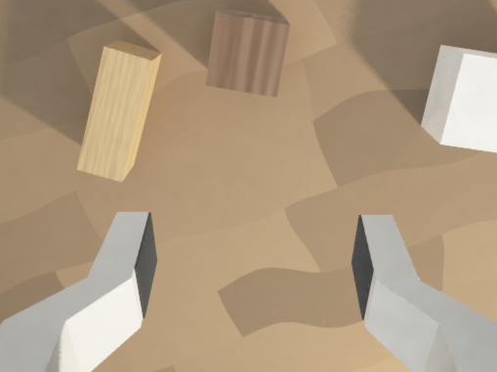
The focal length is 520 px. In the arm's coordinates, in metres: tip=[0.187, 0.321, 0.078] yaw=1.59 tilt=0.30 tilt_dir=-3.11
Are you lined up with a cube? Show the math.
Cube: pixel (247, 52)
Going straight down, the gripper lands at: (257, 130)
Error right in the image ≈ -0.005 m
Error up in the image ≈ 0.044 m
Image right, in the arm's axes = (cos(yaw), sin(yaw)) = (cos(1.59), sin(1.59)) = (-0.019, 1.000)
Image up, in the arm's axes = (-sin(yaw), cos(yaw)) = (-1.000, -0.019)
Move = error right × image right + error up × image up = -0.005 × (-0.019, 1.000) + 0.044 × (-1.000, -0.019) = (-0.044, -0.006) m
Target = tip + move = (0.187, 0.321) + (-0.044, -0.006) = (0.143, 0.315) m
Length of the move = √((-0.044)² + (-0.006)²) = 0.044 m
Lined up (within 0.02 m)? 0.044 ≥ 0.02, so no
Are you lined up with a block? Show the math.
Block: pixel (118, 109)
Going straight down, the gripper lands at: (257, 130)
Error right in the image ≈ -0.065 m
Error up in the image ≈ 0.016 m
Image right, in the arm's axes = (cos(yaw), sin(yaw)) = (cos(1.59), sin(1.59)) = (-0.019, 1.000)
Image up, in the arm's axes = (-sin(yaw), cos(yaw)) = (-1.000, -0.019)
Move = error right × image right + error up × image up = -0.065 × (-0.019, 1.000) + 0.016 × (-1.000, -0.019) = (-0.015, -0.065) m
Target = tip + move = (0.187, 0.321) + (-0.015, -0.065) = (0.172, 0.256) m
Length of the move = √((-0.015)² + (-0.065)²) = 0.067 m
Lined up (within 0.02 m)? 0.067 ≥ 0.02, so no
